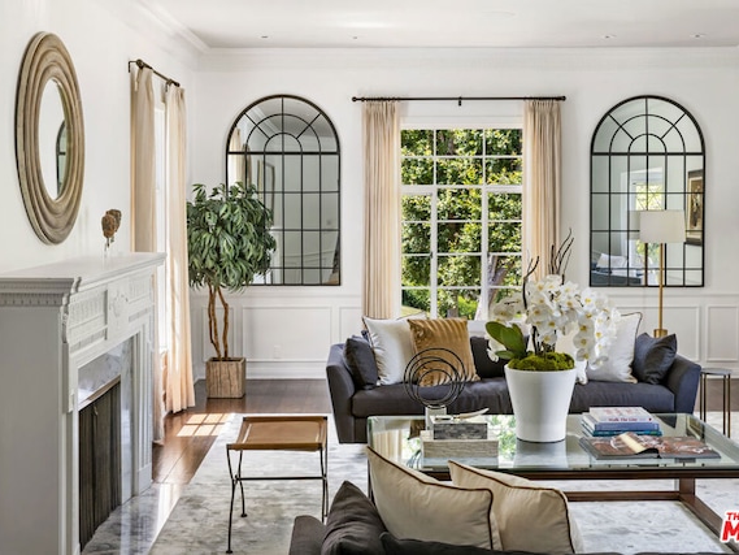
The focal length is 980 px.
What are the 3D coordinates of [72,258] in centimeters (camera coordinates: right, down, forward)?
(-157, -10, 516)

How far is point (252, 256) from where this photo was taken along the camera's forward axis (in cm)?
815

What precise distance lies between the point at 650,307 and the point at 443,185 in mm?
2233

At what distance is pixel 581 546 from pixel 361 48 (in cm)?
702

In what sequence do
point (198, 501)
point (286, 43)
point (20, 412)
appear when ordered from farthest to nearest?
1. point (286, 43)
2. point (198, 501)
3. point (20, 412)

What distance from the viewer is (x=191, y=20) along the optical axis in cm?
749

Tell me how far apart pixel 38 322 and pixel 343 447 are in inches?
115

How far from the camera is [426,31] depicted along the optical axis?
316 inches

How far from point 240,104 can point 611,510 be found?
542 centimetres

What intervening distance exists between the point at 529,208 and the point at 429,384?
10.9 ft

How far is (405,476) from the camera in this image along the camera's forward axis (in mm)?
2555

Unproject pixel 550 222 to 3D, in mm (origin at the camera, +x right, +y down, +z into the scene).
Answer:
(1652, -499, 8949)

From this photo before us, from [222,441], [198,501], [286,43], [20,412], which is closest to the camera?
[20,412]

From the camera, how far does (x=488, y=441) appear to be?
415 cm

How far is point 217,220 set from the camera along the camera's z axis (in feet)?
26.5

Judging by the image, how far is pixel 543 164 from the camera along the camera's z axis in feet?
29.3

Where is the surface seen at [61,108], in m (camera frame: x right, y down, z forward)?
(-1.56, -0.86, 4.95)

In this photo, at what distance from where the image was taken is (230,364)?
27.0 feet

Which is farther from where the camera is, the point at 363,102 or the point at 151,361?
the point at 363,102

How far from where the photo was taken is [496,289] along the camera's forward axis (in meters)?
9.21

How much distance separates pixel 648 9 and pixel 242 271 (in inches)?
148

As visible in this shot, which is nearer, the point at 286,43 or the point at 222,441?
the point at 222,441

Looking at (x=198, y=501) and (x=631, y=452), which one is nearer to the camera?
(x=631, y=452)
